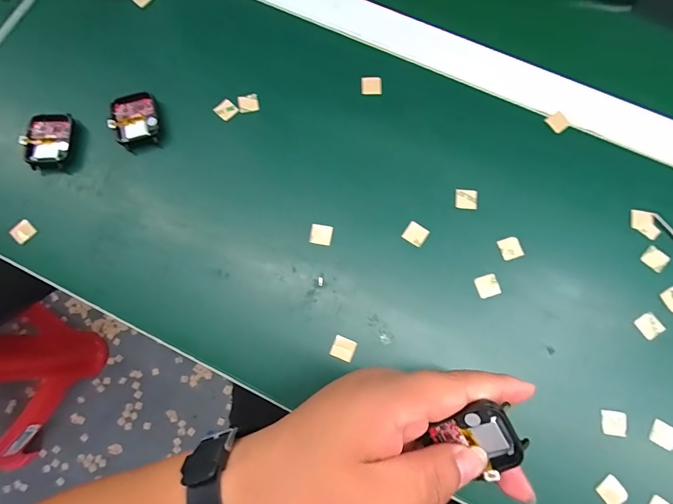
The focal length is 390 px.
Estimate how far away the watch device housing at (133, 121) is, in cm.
32.5
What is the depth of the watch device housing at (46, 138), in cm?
32.0
